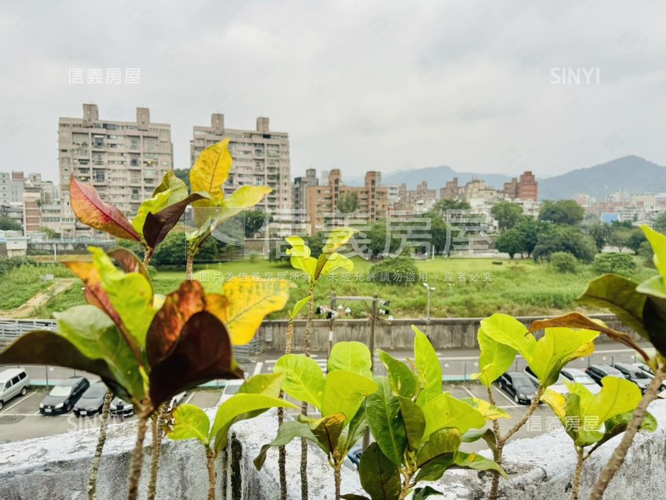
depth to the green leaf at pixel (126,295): 33.1 in
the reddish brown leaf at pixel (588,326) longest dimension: 7.4 in
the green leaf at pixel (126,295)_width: 2.5 in
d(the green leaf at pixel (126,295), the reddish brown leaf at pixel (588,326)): 27.5 in
